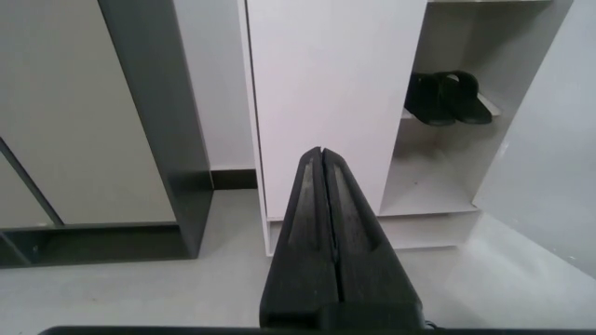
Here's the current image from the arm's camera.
1. What's the straight distance from the dark grey cabinet at (159, 121) over to the spot at (57, 196) (cm)? No need to be exact. Reply in plain English.
The distance is about 26 cm.
2. What's the straight distance from the spot at (229, 234) over to the spot at (471, 117) (cm)? No need to be exact. Reply in plain English.
The distance is about 62 cm.
3. What's the straight distance from the spot at (191, 112) over to the spot at (541, 289) (cm)? No need to be exact. Reply in plain English.
The distance is about 92 cm.
4. What's the straight distance from the spot at (588, 61) over to the spot at (376, 31) (cm)? No need to be exact. Reply in plain English.
The distance is about 32 cm.
